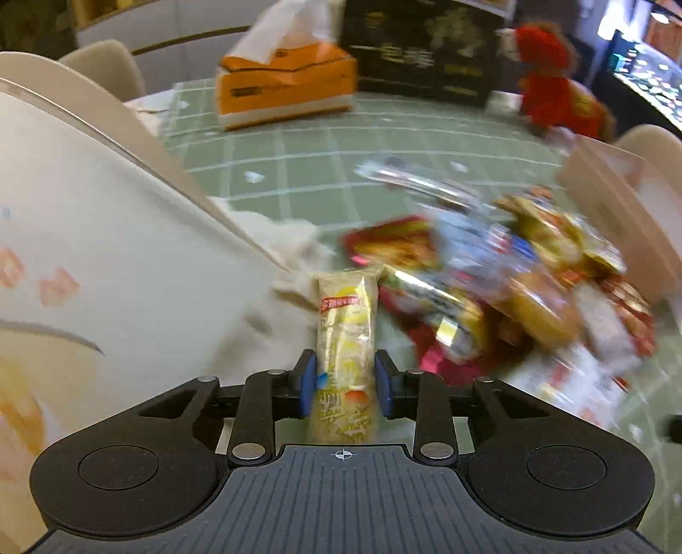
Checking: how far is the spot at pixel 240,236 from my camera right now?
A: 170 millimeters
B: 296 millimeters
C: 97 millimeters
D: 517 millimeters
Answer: A
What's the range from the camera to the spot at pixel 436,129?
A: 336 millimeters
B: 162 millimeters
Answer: A
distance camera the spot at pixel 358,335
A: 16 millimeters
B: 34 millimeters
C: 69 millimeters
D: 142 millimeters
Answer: D
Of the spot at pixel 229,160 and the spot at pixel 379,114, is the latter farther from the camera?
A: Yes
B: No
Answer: A
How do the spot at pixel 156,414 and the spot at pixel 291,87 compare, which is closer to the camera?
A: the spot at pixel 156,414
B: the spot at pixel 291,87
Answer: A
